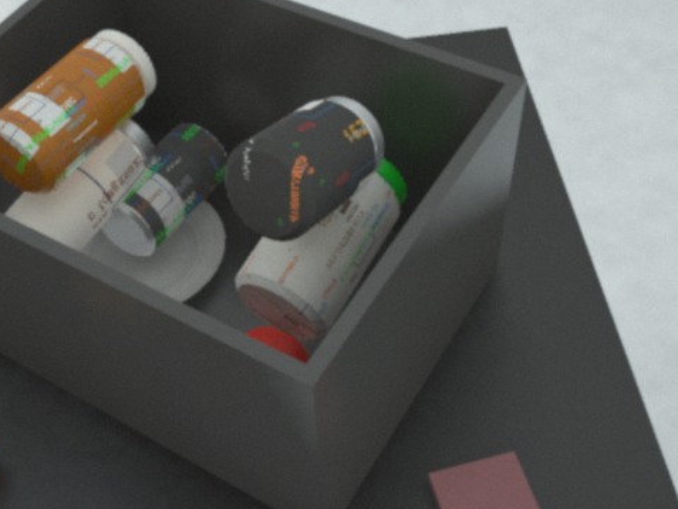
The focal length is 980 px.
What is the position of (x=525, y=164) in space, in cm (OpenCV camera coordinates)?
(18.2, -8.8, 97.8)

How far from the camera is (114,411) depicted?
0.798m

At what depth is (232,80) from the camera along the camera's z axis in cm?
89.0

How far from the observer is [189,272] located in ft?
2.916

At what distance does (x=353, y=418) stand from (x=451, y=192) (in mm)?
167

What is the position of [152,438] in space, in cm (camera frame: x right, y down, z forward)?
(-15.2, 15.0, 79.4)

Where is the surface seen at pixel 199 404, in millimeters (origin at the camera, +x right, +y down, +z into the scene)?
(-98, 105, 684)

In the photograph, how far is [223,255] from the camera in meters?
0.912

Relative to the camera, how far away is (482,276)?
0.862m

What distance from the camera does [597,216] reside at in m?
1.886

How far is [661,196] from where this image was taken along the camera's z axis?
1.912 m

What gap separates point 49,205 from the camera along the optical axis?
30.06 inches

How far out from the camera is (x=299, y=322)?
0.747m
